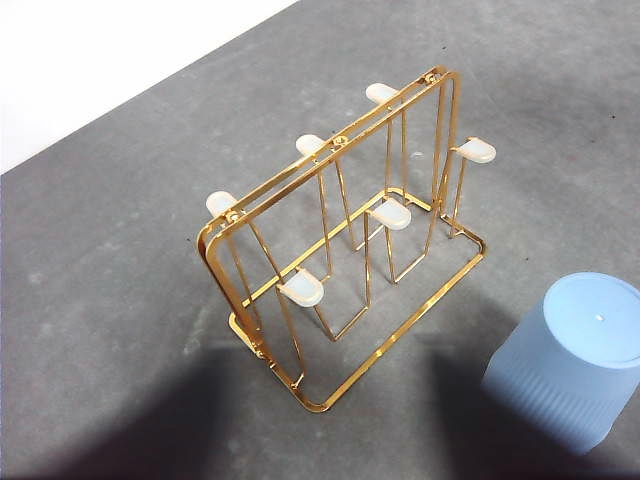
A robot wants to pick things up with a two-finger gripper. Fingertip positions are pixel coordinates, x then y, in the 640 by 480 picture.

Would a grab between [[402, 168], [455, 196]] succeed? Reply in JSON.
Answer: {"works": false, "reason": "slips"}

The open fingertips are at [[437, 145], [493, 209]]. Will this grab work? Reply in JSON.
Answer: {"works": true}

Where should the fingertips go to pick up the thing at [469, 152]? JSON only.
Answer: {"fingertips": [[426, 172], [500, 163]]}

